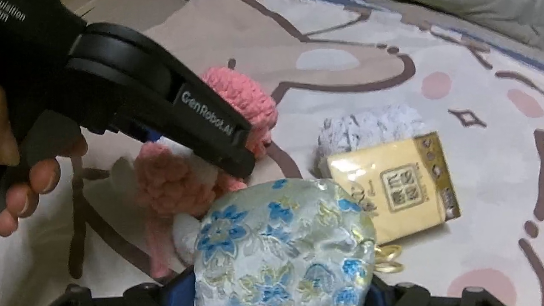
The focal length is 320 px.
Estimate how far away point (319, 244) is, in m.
0.108
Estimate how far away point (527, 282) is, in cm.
15.0
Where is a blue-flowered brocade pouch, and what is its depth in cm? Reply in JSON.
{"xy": [281, 262], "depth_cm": 10.7}
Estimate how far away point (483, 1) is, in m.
0.381
